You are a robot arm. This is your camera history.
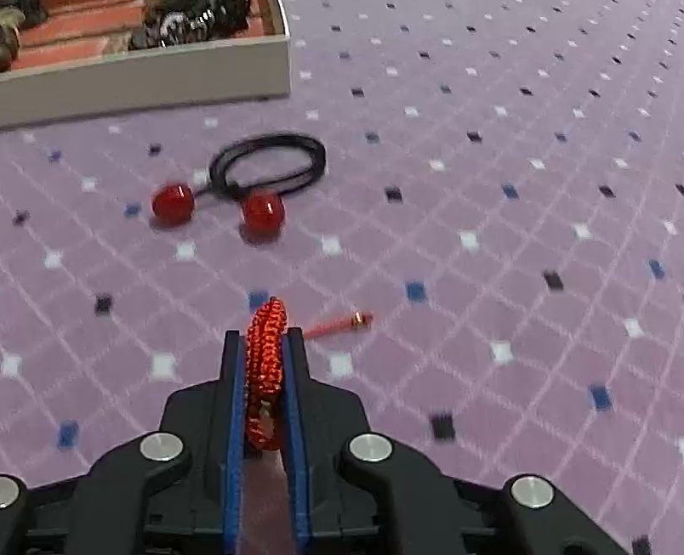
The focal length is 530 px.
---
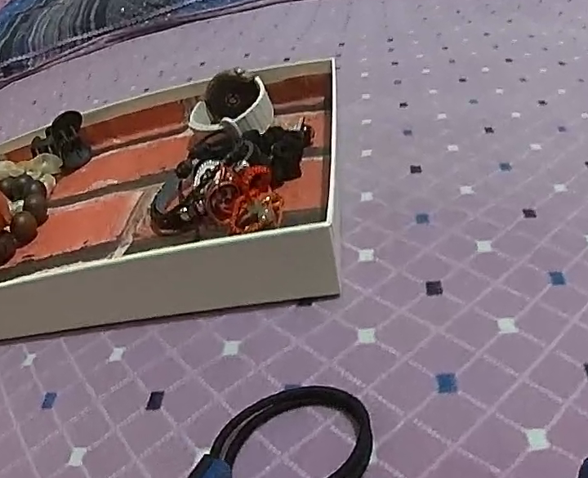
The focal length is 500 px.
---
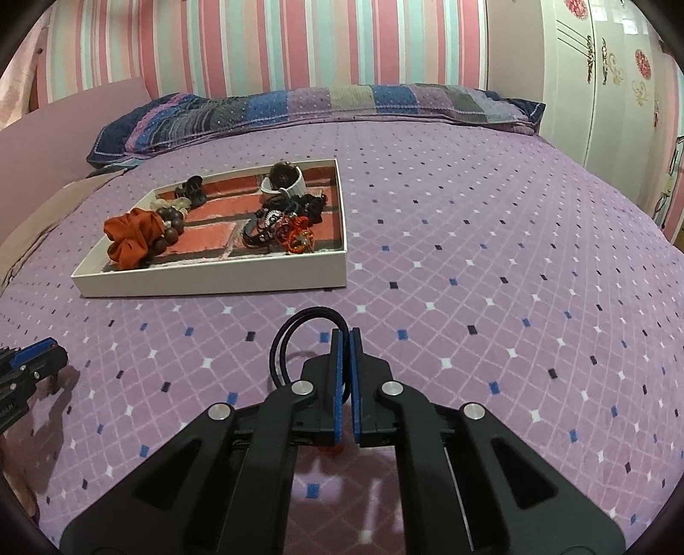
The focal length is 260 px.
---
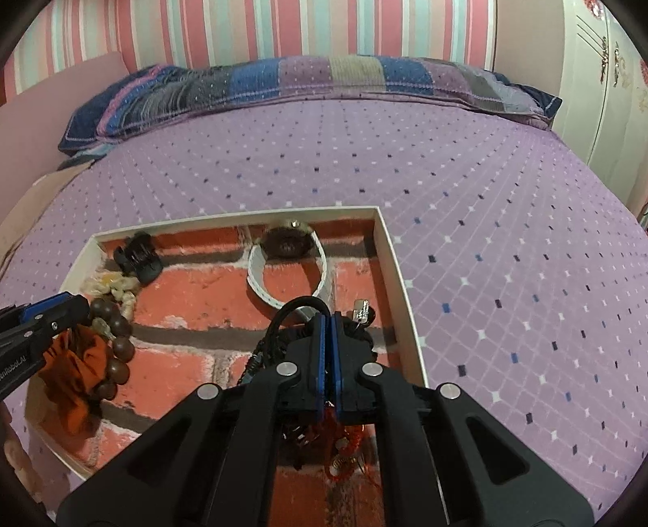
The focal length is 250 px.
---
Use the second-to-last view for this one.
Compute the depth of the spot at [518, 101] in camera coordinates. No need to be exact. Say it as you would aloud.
Eighty-nine centimetres.
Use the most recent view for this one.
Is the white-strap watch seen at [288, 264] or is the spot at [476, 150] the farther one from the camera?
The spot at [476, 150].
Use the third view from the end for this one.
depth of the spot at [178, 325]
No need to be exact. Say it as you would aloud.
Twenty-one centimetres.
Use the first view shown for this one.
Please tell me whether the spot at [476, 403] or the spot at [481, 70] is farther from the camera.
The spot at [481, 70].
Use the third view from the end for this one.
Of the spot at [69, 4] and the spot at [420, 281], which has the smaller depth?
The spot at [420, 281].
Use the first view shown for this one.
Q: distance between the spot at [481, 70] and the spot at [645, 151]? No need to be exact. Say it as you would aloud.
Twelve centimetres.
